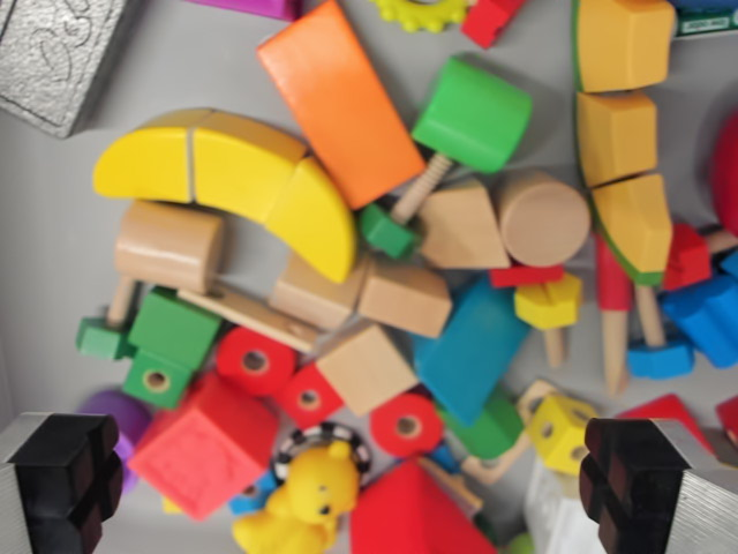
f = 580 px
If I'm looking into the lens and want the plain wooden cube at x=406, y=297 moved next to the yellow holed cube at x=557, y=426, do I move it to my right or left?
left
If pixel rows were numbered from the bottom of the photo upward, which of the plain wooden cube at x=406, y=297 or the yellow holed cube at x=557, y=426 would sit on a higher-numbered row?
the plain wooden cube
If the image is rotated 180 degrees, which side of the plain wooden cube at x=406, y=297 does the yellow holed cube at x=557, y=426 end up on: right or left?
left
